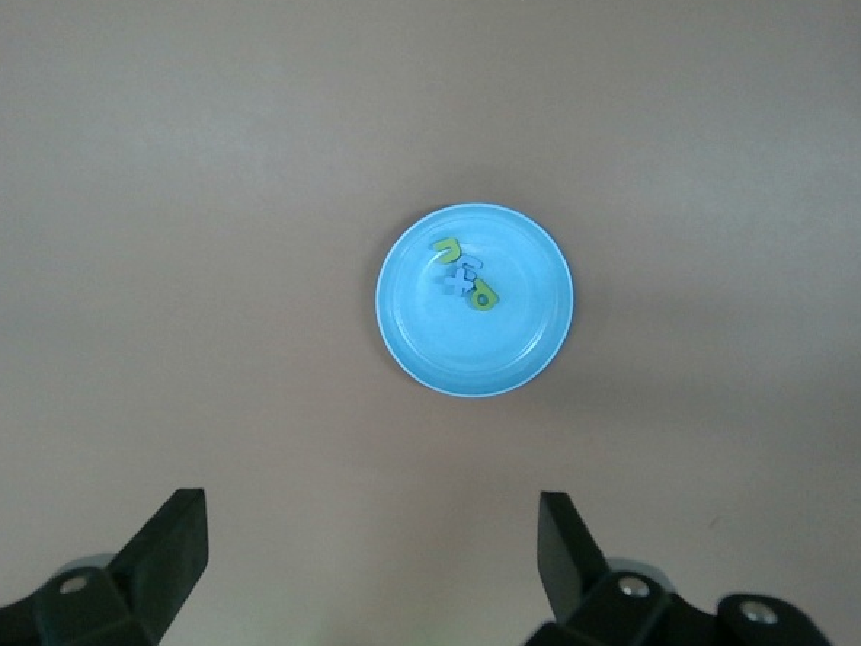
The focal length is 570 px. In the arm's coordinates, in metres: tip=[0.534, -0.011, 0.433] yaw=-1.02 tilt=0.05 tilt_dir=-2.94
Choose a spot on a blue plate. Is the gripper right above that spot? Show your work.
Blue plate: at (525, 355)
Going straight down, the gripper lands at: (405, 312)
Error right in the picture ≈ 0.126 m
Error up in the picture ≈ -0.048 m
Picture right, in the arm's axes = (cos(yaw), sin(yaw)) = (cos(-1.02), sin(-1.02)) = (0.523, -0.852)
Picture up, in the arm's axes = (-sin(yaw), cos(yaw)) = (0.852, 0.523)
Move = error right × picture right + error up × picture up = 0.126 × (0.523, -0.852) + (-0.048) × (0.852, 0.523) = (0.025, -0.132) m
Goal = tip + move = (0.534, -0.011) + (0.025, -0.132) = (0.559, -0.143) m
Distance to move = √(0.025² + (-0.132)²) = 0.134 m
Lined up (within 0.02 m)? 0.134 ≥ 0.02, so no
